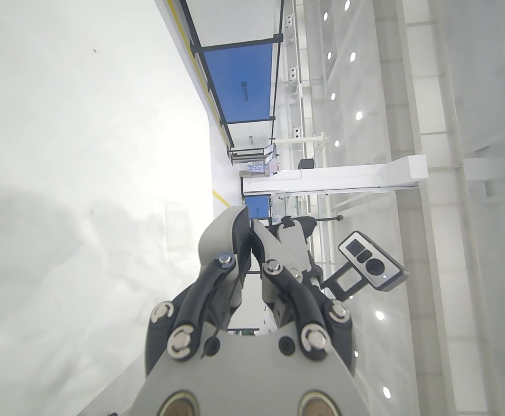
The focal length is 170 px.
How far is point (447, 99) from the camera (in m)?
2.882
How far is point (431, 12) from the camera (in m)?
2.974
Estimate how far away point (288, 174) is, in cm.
334.1
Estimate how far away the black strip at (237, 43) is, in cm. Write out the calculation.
Real size ≈ 78.4 cm
Endpoints: (192, 51), (282, 37)
Size in the image = √((282 − 192)² + (51 − 37)²) = 91 px
Distance = focal length × real size / size in the image = 170 × 78.4 / 91 = 146.5 cm
